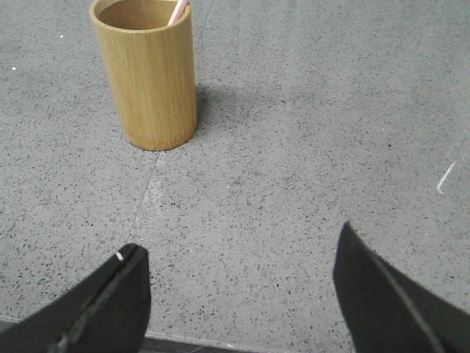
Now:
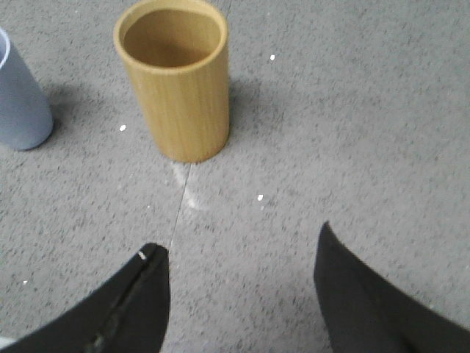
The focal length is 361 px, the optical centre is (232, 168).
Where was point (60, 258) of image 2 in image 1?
[20, 234]
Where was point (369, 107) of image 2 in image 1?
[327, 106]
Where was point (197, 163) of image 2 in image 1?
[166, 151]
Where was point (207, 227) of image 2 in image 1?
[173, 204]
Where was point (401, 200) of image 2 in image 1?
[359, 178]
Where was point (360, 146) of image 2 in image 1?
[320, 136]
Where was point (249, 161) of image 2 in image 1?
[216, 148]
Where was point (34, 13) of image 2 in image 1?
[19, 36]
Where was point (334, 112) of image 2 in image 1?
[295, 110]
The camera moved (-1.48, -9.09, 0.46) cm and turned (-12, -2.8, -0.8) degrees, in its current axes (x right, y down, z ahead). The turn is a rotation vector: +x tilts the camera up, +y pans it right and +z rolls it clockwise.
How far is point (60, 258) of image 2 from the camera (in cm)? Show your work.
Same point in image 1: (20, 234)
Lens distortion: small
Corrected for the turn = (20, 234) rotated by (12, 2.8, 0.8) degrees = (46, 154)
Shift in y = 154 - 258 = -104 px
Pixels from centre = 154 - 168 = -14 px
Depth = (focal length * move down - pixels from centre * move ahead) / shift = (361 * (-9.09) - (-14) * 0.46) / (-104) = (-3281.49 - (-6.44)) / (-104) = -3275.05 / (-104) = 31.5 cm
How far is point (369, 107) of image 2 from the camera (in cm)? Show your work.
Same point in image 1: (327, 106)
Lens distortion: small
Corrected for the turn = (327, 106) rotated by (12, 2.8, 0.8) degrees = (354, 24)
Shift in y = 24 - 107 = -83 px
Pixels from centre = 24 - 168 = -144 px
Depth = (focal length * move down - pixels from centre * move ahead) / shift = (361 * (-9.09) - (-144) * 0.46) / (-83) = (-3281.49 - (-66.24)) / (-83) = -3215.25 / (-83) = 38.7 cm
